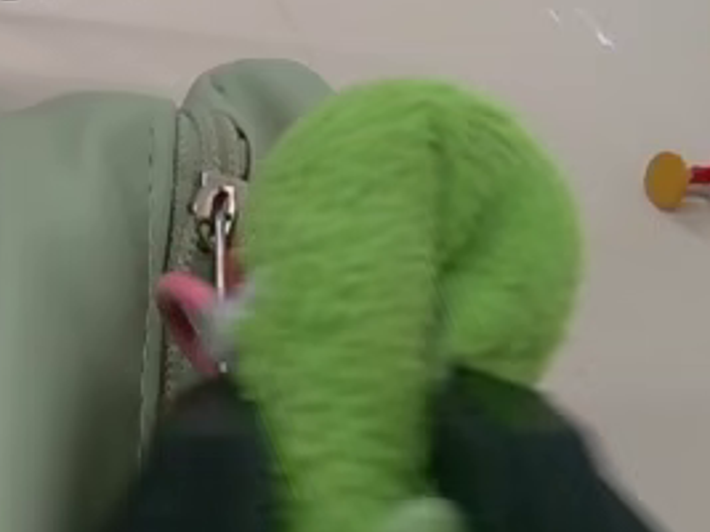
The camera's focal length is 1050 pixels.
the keychain near (402, 315) depth estimate: 8.3 cm
pixel (97, 392) depth estimate: 9.8 cm
pixel (352, 285) depth estimate: 8.3 cm
pixel (35, 352) depth estimate: 9.6 cm
pixel (120, 357) depth estimate: 10.2 cm
pixel (450, 493) depth estimate: 7.6 cm
Euclidean pixel (458, 206)–the keychain near (402, 315): 1.2 cm
